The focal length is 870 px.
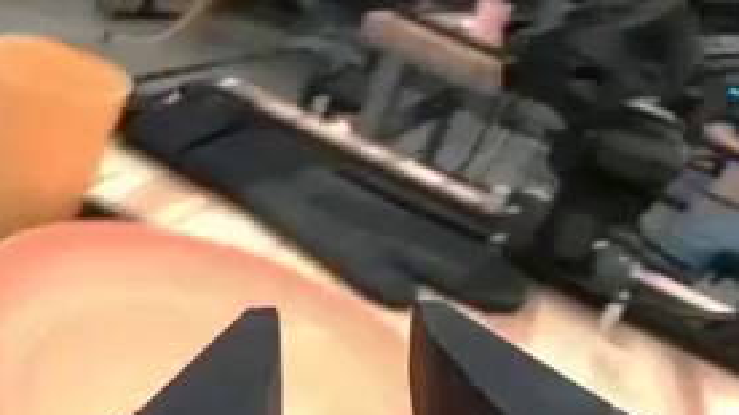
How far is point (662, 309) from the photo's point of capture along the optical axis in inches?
30.08

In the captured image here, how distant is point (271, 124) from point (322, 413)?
1.518 ft

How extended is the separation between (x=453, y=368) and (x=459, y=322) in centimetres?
1.5

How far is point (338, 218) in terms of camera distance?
68.2cm

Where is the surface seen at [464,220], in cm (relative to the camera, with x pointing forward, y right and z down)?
(80.4, 8.2, 1.2)

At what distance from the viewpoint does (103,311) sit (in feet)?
1.371

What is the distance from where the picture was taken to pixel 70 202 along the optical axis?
0.468 metres

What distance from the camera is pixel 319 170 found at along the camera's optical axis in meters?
0.777

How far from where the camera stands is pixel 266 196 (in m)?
0.663

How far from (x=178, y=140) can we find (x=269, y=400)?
2.074ft

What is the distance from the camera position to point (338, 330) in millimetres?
486

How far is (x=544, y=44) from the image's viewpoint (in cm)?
60.2

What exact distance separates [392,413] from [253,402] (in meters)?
0.377

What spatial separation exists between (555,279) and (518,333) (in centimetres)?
14.2

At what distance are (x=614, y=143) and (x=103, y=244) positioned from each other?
0.431 m

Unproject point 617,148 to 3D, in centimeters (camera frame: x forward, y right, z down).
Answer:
(71.4, 19.2, -4.7)

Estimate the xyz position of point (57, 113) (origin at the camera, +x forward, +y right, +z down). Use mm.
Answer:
(430, -161, -48)

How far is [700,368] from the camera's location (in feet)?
2.392
